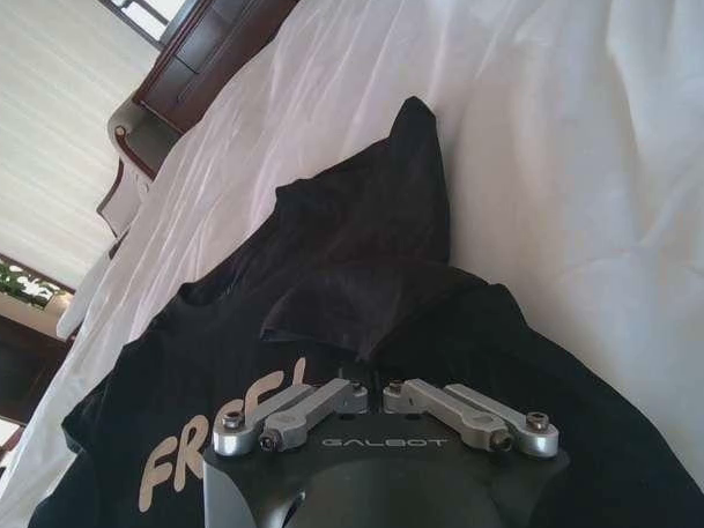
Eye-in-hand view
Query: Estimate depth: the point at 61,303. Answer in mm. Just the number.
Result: 4681
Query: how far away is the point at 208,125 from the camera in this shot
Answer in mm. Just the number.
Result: 1169
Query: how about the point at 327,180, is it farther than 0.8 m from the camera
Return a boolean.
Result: False
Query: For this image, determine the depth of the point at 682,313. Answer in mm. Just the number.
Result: 150
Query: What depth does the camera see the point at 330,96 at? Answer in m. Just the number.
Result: 0.522
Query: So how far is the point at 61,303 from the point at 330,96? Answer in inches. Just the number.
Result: 203.9
